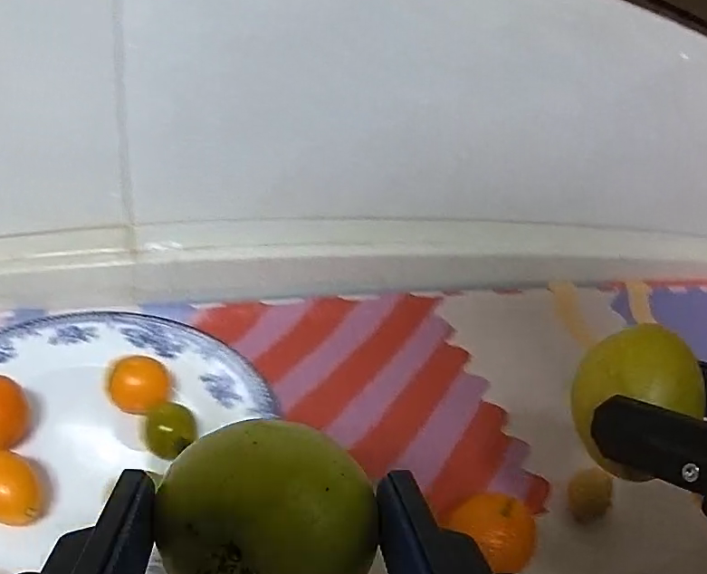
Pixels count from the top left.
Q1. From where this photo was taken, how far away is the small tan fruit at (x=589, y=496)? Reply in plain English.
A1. Looks like 25cm.

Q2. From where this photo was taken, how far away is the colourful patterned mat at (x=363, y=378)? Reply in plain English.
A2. Looks like 33cm.

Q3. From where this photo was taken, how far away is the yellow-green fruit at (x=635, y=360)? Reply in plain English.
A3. Looks like 16cm.

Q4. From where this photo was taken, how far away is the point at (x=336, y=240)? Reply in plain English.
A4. Looks like 37cm.

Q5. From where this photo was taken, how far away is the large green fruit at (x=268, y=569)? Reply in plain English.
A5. Looks like 9cm.

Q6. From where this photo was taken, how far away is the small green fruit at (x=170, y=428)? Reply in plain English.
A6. Looks like 24cm.

